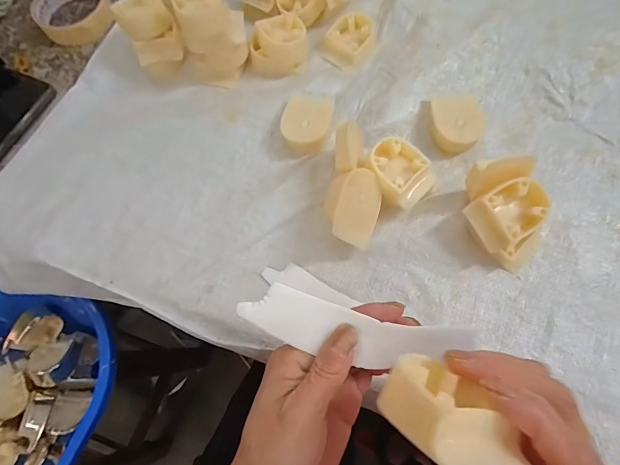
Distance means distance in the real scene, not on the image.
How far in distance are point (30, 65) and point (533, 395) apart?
58.8 cm

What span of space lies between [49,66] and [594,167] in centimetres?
60.8

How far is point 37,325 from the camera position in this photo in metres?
0.521

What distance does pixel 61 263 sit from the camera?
364mm

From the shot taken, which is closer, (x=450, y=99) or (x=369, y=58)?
(x=450, y=99)

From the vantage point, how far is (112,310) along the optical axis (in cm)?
103.4

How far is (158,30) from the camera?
41.5 cm

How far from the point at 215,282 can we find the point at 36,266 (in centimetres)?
18.3

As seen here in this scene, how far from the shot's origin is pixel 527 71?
15.55 inches

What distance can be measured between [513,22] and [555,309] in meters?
0.310

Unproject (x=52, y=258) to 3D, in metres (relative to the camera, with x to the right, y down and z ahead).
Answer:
(-0.235, 0.024, 0.363)

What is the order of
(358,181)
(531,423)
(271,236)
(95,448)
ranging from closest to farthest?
(531,423), (358,181), (271,236), (95,448)

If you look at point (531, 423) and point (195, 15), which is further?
point (195, 15)

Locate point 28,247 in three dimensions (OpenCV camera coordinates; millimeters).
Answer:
(-261, 14, 370)

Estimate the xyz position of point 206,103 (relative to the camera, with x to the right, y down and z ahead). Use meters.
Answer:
(-0.112, -0.141, 0.427)

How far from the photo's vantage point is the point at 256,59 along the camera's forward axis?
425 millimetres

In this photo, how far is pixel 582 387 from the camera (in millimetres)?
289

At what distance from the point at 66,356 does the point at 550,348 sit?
1.805 ft

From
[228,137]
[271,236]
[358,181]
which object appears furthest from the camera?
[228,137]

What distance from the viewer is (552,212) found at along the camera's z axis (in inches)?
13.46

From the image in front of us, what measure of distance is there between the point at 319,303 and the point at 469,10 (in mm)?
395

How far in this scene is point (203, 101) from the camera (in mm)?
428
